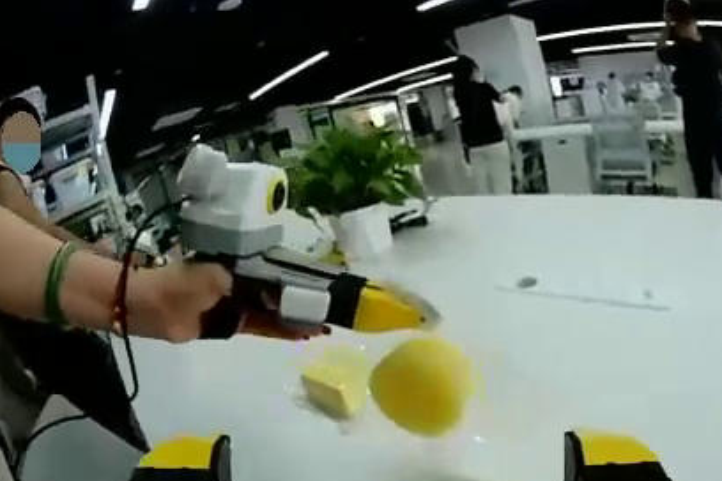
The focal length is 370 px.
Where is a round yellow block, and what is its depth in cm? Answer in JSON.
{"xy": [423, 382], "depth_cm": 26.4}
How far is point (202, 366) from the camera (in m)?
0.606
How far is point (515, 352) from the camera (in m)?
0.456
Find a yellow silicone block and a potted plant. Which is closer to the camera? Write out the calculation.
Yellow silicone block: pixel (333, 379), depth: about 42.7 cm
Potted plant: pixel (356, 174), depth: about 83.4 cm
Comparison: 42.7 < 83.4
Closer: yellow silicone block
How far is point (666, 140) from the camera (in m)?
2.465
